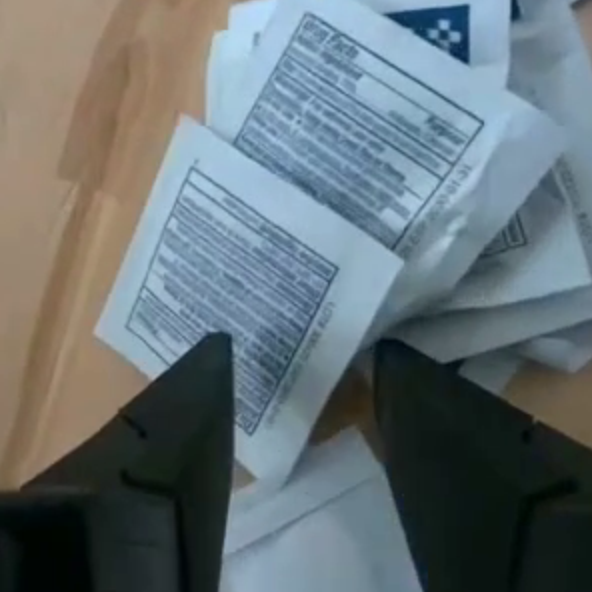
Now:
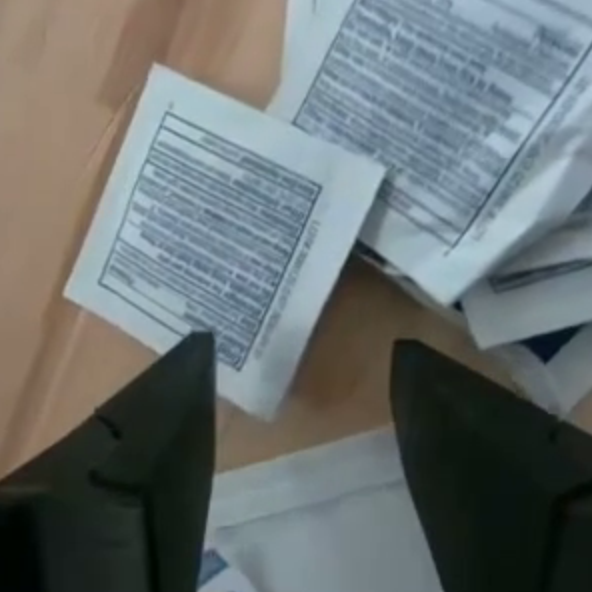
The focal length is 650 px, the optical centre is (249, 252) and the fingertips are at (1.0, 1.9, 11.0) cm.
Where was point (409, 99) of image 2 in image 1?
[314, 170]
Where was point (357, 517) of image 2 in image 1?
[325, 532]
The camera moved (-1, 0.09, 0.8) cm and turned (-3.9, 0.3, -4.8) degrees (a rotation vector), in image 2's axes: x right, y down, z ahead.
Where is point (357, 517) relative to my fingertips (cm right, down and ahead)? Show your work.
In image 1: (325, 532)
Lens distortion: small
Corrected for the turn = (325, 532) rotated by (3.9, -0.3, 4.8) degrees = (298, 486)
Shift in x = 298 − 357 = -59 px
Pixels from centre = 298 − 249 = 49 px
Depth = (focal length × move right − pixels from centre × move ahead) ÷ shift = (650 × (-1) − 49 × 0.8) ÷ (-59) = (-650 − 39.2) ÷ (-59) = -689.2 ÷ (-59) = 11.7 cm
Right of the camera = (x − centre x) × depth ÷ focal length = (357 − 249) × 11.7 ÷ 650 = 1.9 cm
Down from the camera = (y − centre y) × depth ÷ focal length = (517 − 252) × 11.7 ÷ 650 = 4.8 cm
Offset = (right, down, depth) − fingertips = (1.9, 4.8, 11.7) − (1.0, 1.9, 11.0) = (0.9, 2.9, 0.7) cm
Would closing now pinch that exact spot? no
